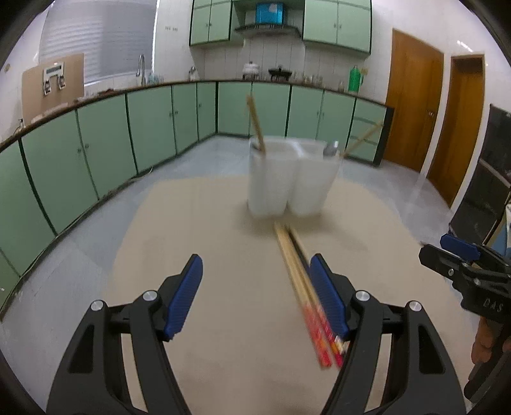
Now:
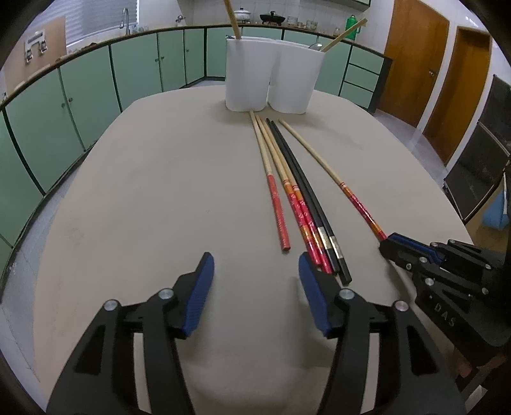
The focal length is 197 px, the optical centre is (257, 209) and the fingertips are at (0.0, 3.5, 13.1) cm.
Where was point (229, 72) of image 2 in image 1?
[253, 182]
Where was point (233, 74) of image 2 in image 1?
[258, 184]
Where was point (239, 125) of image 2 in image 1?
[264, 238]
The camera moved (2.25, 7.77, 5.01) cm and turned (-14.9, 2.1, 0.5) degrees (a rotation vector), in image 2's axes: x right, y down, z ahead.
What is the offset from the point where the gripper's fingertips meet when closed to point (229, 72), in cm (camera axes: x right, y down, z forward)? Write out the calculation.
In image 1: (253, 182)
Lens distortion: too large to triangulate
Depth by eye ≈ 21.8 cm
Right of the camera ≈ -3.8 cm
Down from the camera ≈ -18.5 cm
Offset = (right, down, depth) - fingertips = (-3.8, -18.5, 21.8) - (0.0, 3.5, 13.1) = (-3.8, -22.0, 8.7) cm
Is that point where the fingertips would close? no
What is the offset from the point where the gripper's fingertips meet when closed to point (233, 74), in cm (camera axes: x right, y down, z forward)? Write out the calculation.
In image 1: (258, 184)
Lens distortion: too large to triangulate
Depth by eye ≈ 21.9 cm
Right of the camera ≈ -3.1 cm
Down from the camera ≈ -18.2 cm
Offset = (right, down, depth) - fingertips = (-3.1, -18.2, 21.9) - (0.0, 3.5, 13.1) = (-3.1, -21.7, 8.8) cm
Is that point where the fingertips would close? no
